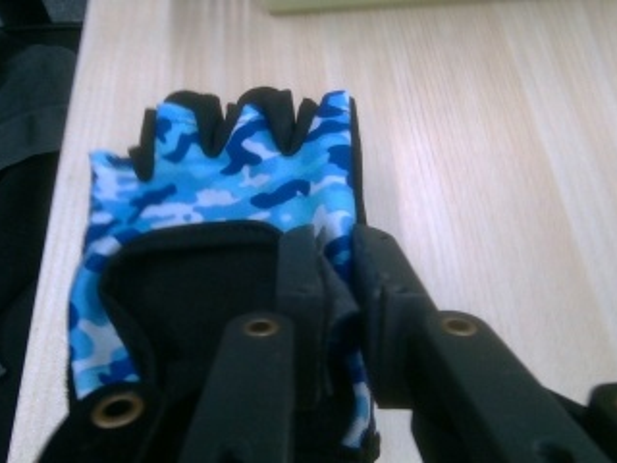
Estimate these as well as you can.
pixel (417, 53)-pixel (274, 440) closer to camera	pixel (274, 440)
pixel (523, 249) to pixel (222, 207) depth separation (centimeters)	3.8
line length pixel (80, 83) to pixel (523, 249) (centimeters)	19.3
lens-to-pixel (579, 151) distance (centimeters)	16.5
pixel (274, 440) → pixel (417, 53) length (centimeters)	17.7
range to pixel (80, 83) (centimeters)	18.0
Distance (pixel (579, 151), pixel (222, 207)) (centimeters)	14.0
